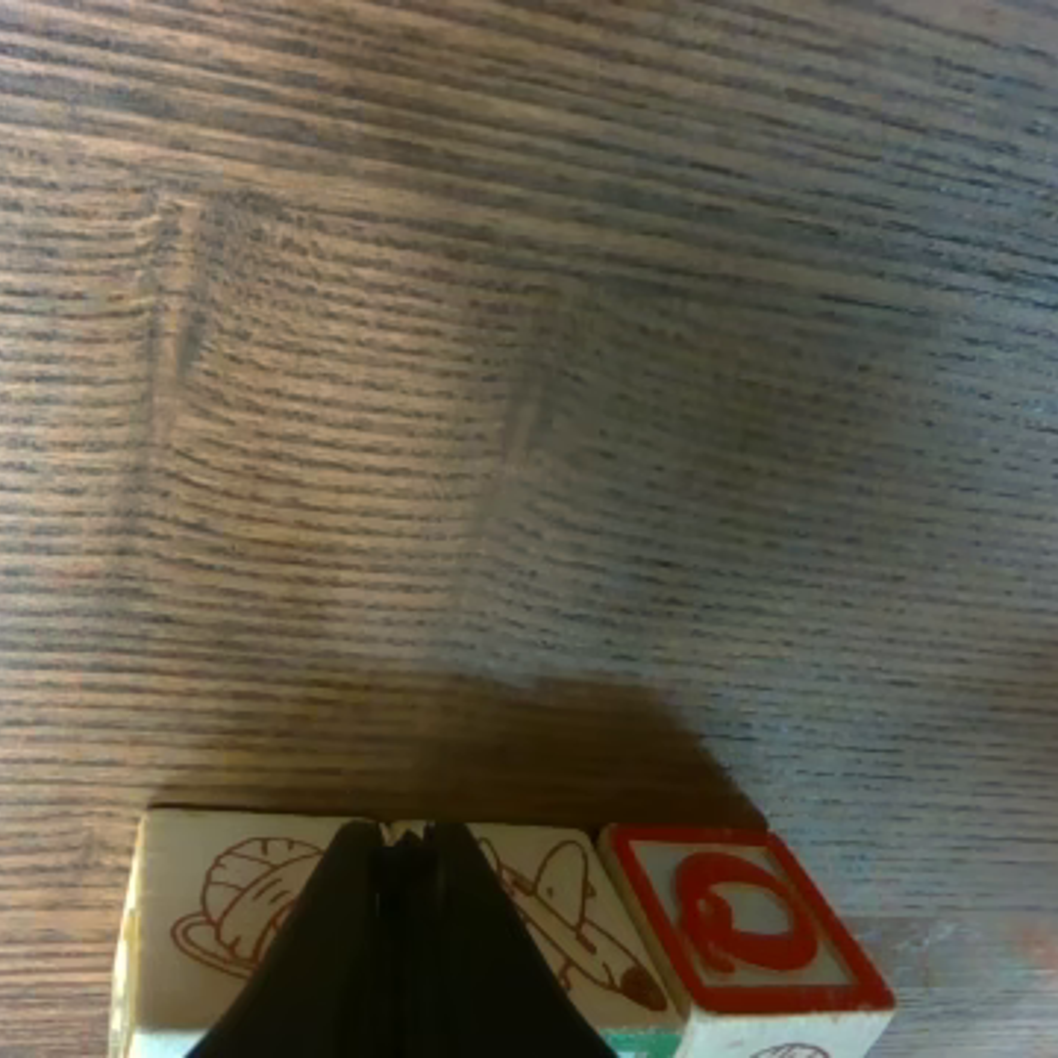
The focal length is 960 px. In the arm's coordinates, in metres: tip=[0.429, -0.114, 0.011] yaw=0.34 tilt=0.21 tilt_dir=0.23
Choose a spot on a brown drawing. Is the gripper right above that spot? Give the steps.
Brown drawing: at (265, 865)
Where the gripper would land: (368, 724)
Gap right in the picture ~ -0.013 m
Gap up in the picture ~ -0.011 m
Picture right, in the arm's axes = (cos(yaw), sin(yaw)) = (cos(0.34), sin(0.34)) = (0.943, 0.333)
Picture up, in the arm's axes = (-sin(yaw), cos(yaw)) = (-0.333, 0.943)
Move = gap right * picture right + gap up * picture up = -0.013 * (0.943, 0.333) + (-0.011) * (-0.333, 0.943) = (-0.009, -0.015) m
Goal = tip + move = (0.429, -0.114) + (-0.009, -0.015) = (0.420, -0.129) m
Distance to move = sqrt((-0.009)**2 + (-0.015)**2) = 0.017 m
Lined up (within 0.02 m)? 0.017 < 0.02, so yes
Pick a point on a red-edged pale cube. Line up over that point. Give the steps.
Red-edged pale cube: at (780, 988)
Where the gripper would land: (368, 724)
Gap right in the picture ~ 0.044 m
Gap up in the picture ~ -0.024 m
Picture right, in the arm's axes = (cos(yaw), sin(yaw)) = (cos(0.34), sin(0.34)) = (0.943, 0.333)
Picture up, in the arm's axes = (-sin(yaw), cos(yaw)) = (-0.333, 0.943)
Move = gap right * picture right + gap up * picture up = 0.044 * (0.943, 0.333) + (-0.024) * (-0.333, 0.943) = (0.049, -0.008) m
Goal = tip + move = (0.429, -0.114) + (0.049, -0.008) = (0.478, -0.122) m
Distance to move = sqrt(0.049**2 + (-0.008)**2) = 0.050 m
Lined up already (within 0.02 m)? 0.050 >= 0.02, so no
